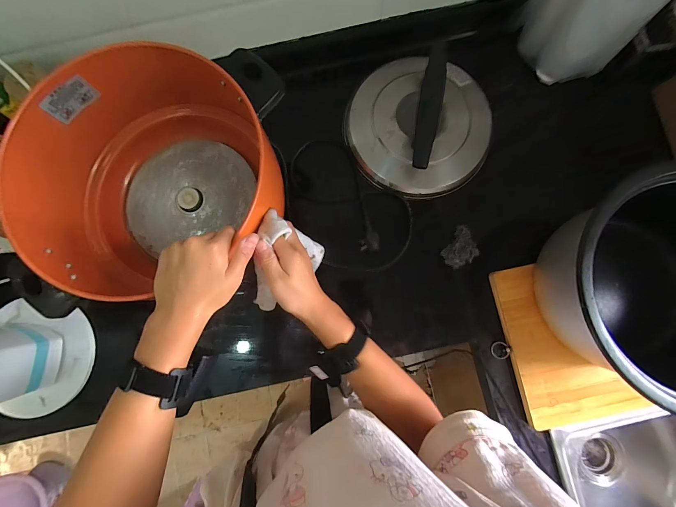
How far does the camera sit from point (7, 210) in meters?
0.345

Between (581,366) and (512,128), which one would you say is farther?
(512,128)

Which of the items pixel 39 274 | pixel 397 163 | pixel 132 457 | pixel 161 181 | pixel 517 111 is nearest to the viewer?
pixel 132 457

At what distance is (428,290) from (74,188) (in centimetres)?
61.1

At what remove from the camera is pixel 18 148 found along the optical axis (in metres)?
0.359

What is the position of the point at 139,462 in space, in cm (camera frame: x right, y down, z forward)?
(-16.9, 17.8, 24.7)

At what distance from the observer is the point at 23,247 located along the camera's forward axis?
1.117 ft

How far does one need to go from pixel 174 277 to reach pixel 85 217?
0.295 metres

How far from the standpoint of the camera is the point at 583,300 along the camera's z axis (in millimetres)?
369

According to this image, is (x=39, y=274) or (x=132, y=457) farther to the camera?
(x=39, y=274)

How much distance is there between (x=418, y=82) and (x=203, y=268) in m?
0.491

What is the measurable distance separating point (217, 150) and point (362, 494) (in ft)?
1.653

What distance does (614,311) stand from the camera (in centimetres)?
52.2

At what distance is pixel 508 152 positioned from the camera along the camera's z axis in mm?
804

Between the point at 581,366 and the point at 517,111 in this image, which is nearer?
the point at 581,366

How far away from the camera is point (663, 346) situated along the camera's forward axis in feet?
1.861

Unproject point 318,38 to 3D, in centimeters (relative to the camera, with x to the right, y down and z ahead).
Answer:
(-3.7, -41.2, 55.7)

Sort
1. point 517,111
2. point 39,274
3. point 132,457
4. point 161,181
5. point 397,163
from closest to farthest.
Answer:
point 132,457, point 39,274, point 161,181, point 397,163, point 517,111

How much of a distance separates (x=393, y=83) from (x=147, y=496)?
66.0cm

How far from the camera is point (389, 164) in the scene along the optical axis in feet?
1.801

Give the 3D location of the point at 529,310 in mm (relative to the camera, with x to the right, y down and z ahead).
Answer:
(346, 103, 523)

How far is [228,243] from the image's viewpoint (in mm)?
317

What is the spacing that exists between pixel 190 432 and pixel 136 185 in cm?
122.0
